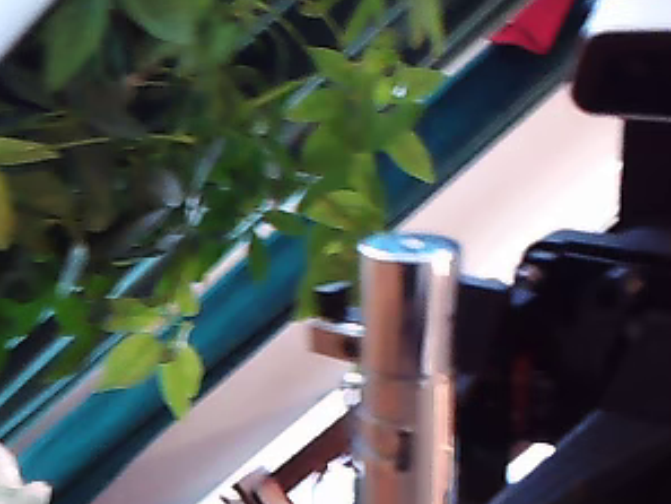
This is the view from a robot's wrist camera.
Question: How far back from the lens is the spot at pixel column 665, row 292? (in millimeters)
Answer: The depth is 242 mm.

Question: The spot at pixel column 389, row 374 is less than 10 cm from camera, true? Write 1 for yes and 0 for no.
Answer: 0

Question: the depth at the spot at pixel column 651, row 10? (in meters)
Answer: It's 0.251 m away.

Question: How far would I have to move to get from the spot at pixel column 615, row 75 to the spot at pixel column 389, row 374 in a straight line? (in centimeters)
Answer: Approximately 12.5 cm.

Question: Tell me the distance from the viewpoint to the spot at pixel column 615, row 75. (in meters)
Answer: Roughly 0.258 m from the viewpoint.

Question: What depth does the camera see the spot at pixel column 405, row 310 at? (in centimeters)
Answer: Looks like 16.6 cm.

